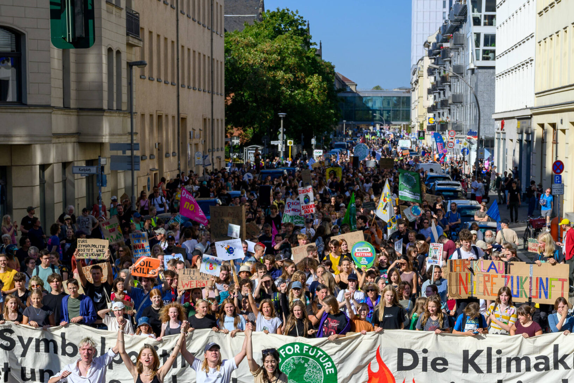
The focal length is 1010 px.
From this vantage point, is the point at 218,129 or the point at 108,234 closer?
the point at 108,234

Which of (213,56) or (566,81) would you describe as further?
(213,56)

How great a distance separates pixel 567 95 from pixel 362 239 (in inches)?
1050

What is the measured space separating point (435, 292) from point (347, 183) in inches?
1174

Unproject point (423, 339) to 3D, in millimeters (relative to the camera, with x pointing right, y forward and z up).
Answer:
(1751, 12921, -1896)

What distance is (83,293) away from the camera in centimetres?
1504

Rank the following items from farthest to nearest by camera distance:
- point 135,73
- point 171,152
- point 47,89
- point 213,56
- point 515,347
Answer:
point 213,56
point 171,152
point 135,73
point 47,89
point 515,347

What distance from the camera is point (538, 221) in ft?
101

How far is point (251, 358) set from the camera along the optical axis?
9.62m

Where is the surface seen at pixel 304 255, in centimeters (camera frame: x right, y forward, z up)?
(32, 1858, -118)

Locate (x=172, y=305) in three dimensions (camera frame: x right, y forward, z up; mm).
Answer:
(-1471, 12971, -1469)

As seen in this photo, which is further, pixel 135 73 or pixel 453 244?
pixel 135 73

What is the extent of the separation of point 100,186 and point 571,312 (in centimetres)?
2064

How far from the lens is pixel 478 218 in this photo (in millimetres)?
25863

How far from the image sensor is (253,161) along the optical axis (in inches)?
3059

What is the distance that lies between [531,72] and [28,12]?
34.6 metres

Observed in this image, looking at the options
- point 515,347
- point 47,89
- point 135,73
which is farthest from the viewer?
point 135,73

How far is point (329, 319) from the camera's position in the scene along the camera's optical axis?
13.2 m

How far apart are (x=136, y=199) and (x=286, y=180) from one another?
775cm

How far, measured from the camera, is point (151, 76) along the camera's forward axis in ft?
150

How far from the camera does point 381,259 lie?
17791mm

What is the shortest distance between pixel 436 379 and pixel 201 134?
163 feet

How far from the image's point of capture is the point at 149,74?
45.1 m
